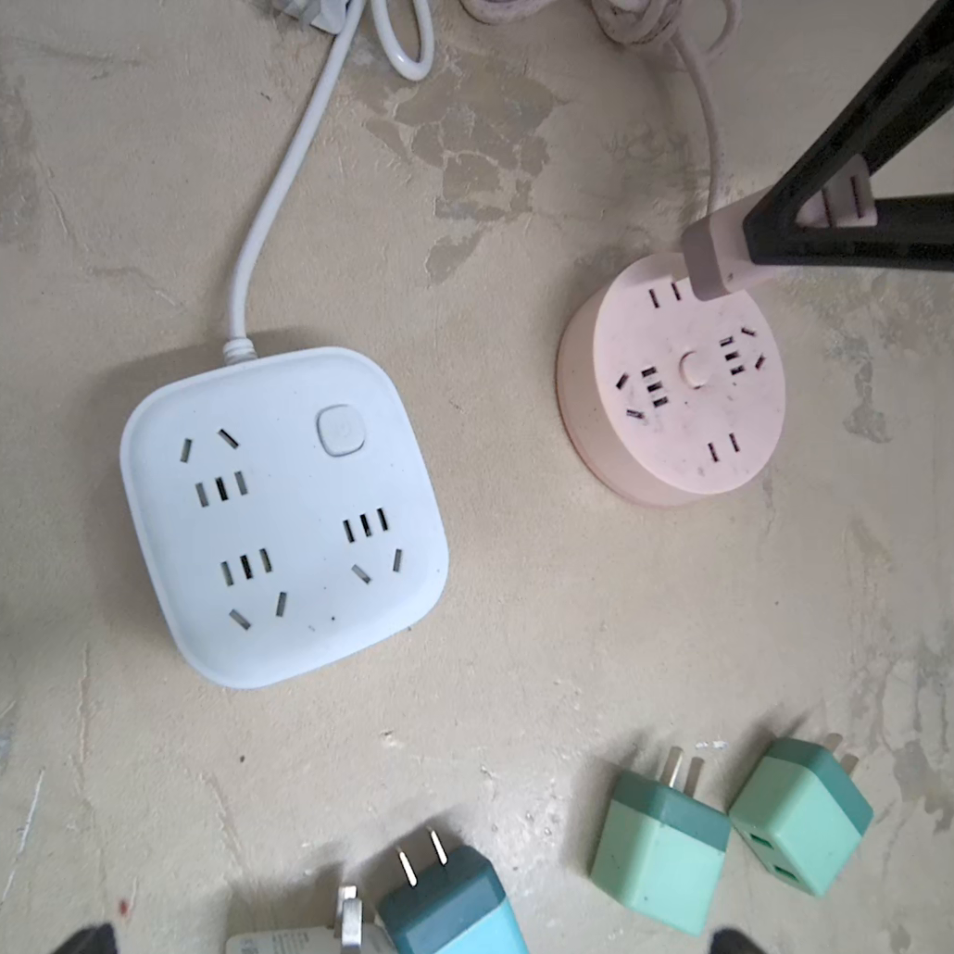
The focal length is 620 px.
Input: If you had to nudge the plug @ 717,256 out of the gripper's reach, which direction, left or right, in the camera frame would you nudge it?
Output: right
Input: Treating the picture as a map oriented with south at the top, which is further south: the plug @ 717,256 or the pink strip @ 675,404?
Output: the plug
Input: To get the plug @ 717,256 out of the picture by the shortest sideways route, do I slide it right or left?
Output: right
